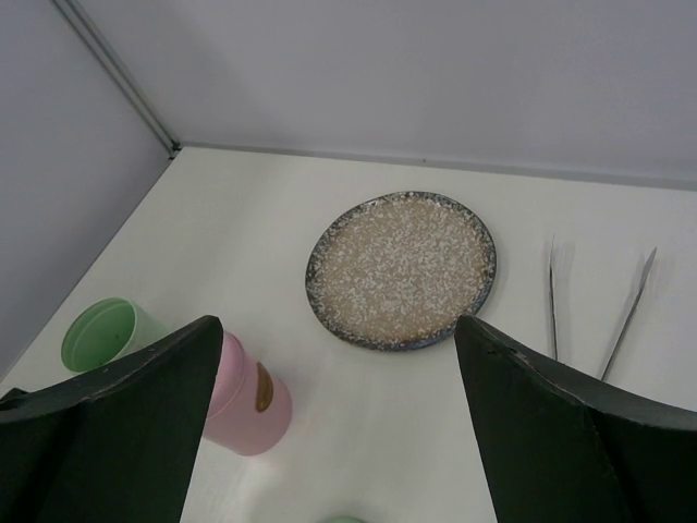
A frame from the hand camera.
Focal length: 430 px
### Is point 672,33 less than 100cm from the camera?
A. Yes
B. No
A. Yes

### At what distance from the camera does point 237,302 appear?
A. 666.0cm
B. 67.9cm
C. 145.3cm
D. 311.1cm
B. 67.9cm

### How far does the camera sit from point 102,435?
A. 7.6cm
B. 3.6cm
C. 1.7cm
A. 7.6cm

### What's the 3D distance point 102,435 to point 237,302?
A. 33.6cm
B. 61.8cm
B. 61.8cm

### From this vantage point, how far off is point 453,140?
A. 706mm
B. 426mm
A. 706mm

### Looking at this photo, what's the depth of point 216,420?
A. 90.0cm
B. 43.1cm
B. 43.1cm

